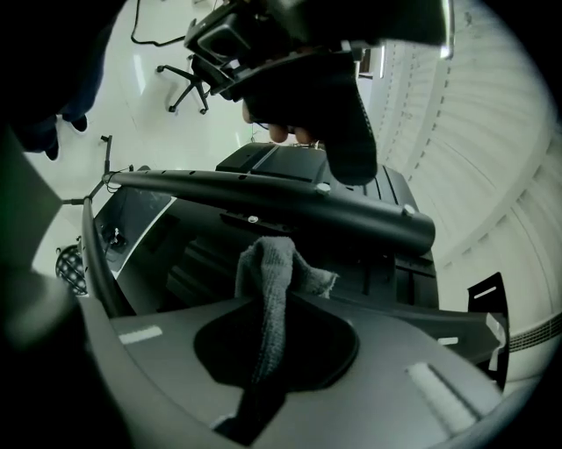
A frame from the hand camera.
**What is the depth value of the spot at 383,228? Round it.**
The spot at 383,228 has a depth from the camera of 12 centimeters.

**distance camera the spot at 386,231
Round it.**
The camera is separated from the spot at 386,231 by 12 centimeters.

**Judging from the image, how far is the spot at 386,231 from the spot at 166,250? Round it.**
The distance of the spot at 386,231 from the spot at 166,250 is about 36 centimeters.

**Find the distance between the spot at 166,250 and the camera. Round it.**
The distance between the camera and the spot at 166,250 comes out to 21 centimeters.

